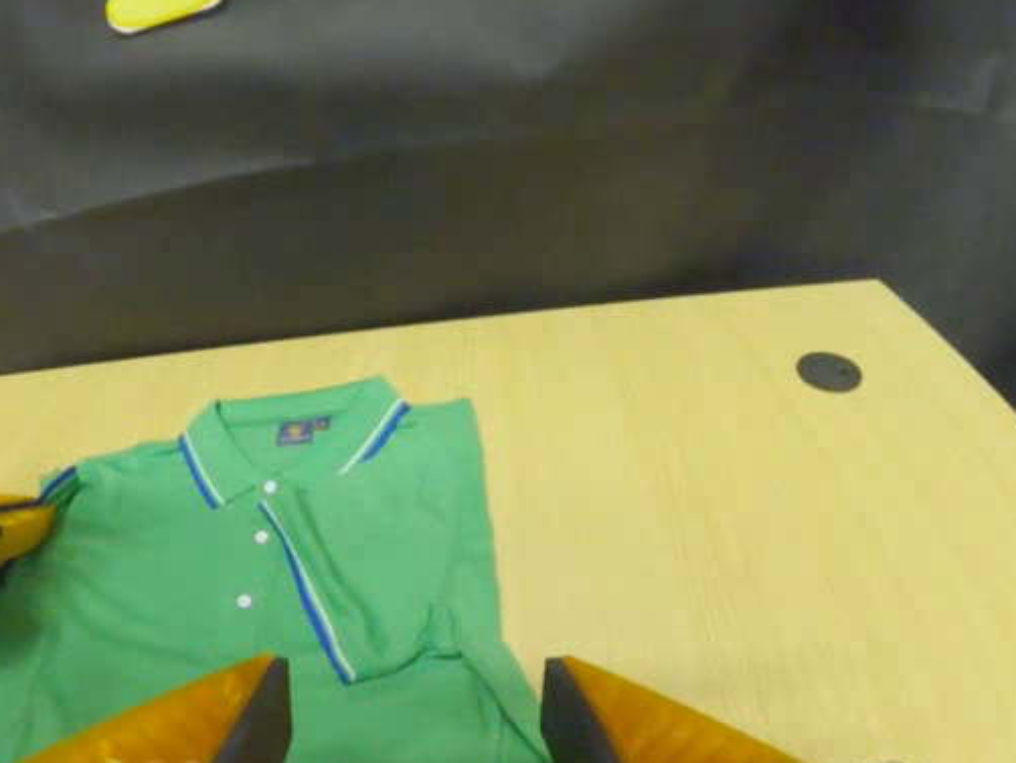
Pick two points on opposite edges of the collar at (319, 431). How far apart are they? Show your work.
Actual size ≈ 17.3 cm
Opposite edges: (186, 460), (404, 414)
Size in the image = √((404 − 186)² + (460 − 414)²) = 223 px
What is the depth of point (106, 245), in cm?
56.2
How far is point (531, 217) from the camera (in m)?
0.535
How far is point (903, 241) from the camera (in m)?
0.509
